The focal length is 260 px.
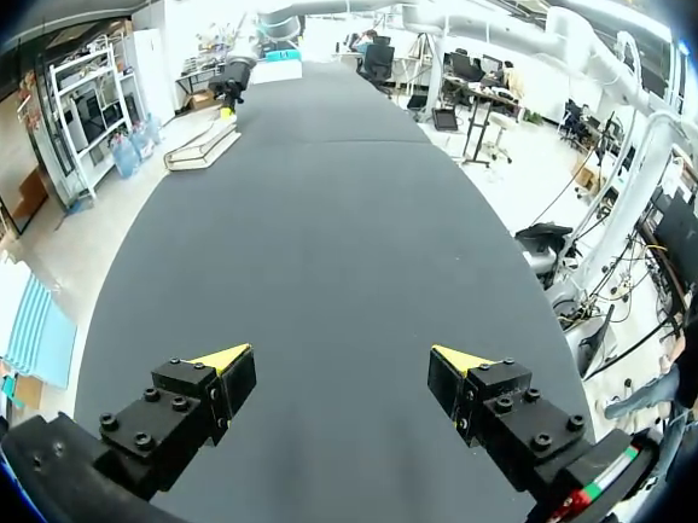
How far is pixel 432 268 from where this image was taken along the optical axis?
1.078 ft

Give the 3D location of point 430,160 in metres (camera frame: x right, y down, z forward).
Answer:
(0.188, -0.232, 0.534)

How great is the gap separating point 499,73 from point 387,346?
5.062 meters

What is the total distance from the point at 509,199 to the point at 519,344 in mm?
2129

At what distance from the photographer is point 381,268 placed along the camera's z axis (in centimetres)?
32.6

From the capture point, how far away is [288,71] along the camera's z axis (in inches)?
49.34

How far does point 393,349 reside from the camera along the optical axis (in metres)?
0.256

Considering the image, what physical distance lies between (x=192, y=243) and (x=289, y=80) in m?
1.398

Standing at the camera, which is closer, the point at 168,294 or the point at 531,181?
the point at 168,294

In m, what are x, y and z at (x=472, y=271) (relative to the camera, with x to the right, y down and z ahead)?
(0.173, 0.013, 0.328)

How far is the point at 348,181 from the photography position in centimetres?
45.5

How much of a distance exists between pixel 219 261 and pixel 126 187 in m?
3.075

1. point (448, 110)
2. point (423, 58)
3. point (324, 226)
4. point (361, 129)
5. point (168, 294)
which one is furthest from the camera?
point (423, 58)

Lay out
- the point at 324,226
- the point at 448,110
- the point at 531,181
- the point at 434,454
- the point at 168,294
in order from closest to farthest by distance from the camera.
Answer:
1. the point at 434,454
2. the point at 168,294
3. the point at 324,226
4. the point at 448,110
5. the point at 531,181

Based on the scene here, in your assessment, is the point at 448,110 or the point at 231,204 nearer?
the point at 231,204

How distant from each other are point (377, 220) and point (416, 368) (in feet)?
0.744

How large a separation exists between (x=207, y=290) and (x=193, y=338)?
6.9cm

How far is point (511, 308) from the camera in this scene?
289 mm

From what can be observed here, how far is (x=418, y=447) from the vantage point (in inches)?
7.42

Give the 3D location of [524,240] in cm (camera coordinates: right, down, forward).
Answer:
(80.5, -9.4, 96.8)

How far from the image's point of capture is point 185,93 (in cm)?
375.4

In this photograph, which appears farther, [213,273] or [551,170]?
[551,170]

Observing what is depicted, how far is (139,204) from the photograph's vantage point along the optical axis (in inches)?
70.98
